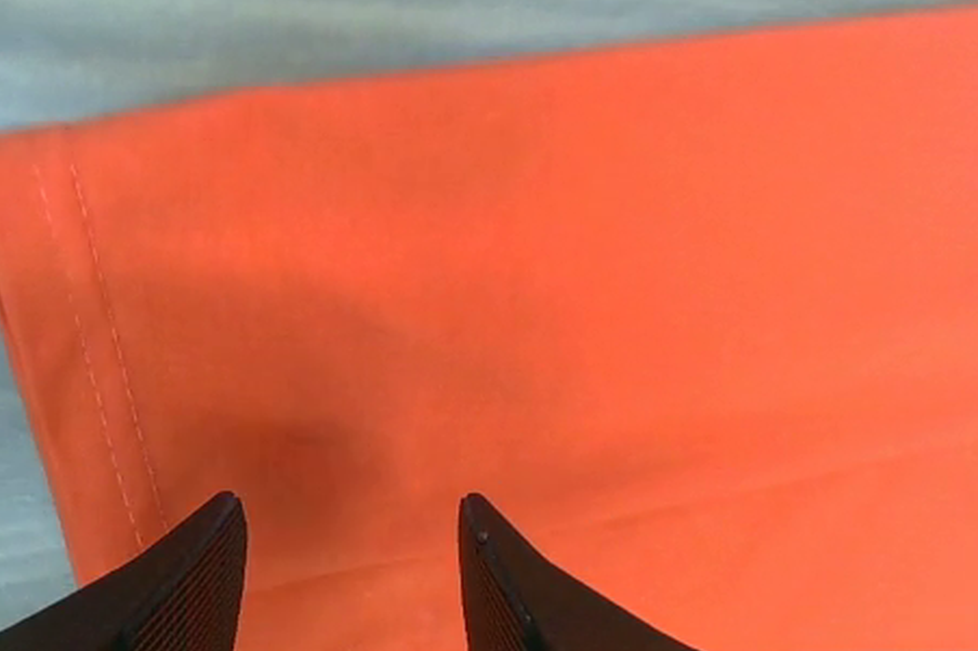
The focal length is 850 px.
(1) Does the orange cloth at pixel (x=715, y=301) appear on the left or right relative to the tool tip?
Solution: Right.
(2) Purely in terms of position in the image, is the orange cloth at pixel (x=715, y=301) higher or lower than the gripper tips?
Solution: Higher.
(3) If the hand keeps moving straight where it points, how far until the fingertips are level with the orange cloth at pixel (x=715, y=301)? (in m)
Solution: Around 0.051 metres.
